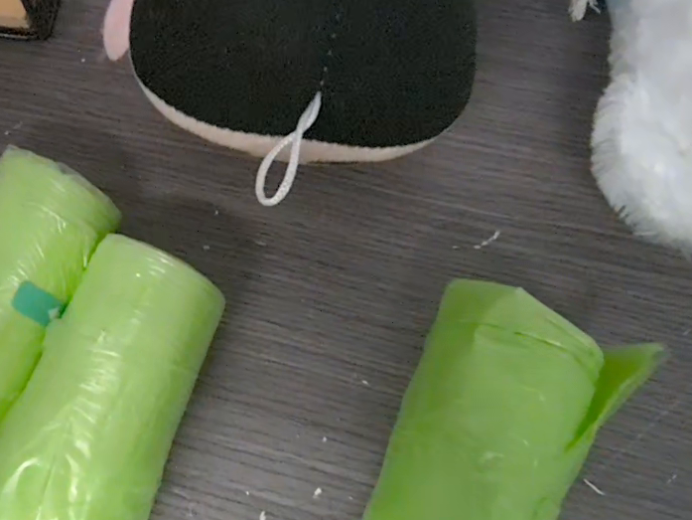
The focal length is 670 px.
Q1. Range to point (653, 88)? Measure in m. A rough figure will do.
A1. 0.24 m

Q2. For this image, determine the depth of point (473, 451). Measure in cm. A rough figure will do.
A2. 20 cm

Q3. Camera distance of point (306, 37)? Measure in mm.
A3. 191 mm

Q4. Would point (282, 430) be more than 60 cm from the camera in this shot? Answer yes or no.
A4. no

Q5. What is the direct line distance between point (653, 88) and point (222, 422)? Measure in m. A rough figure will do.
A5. 0.18 m

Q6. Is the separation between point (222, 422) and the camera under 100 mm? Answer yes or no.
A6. no

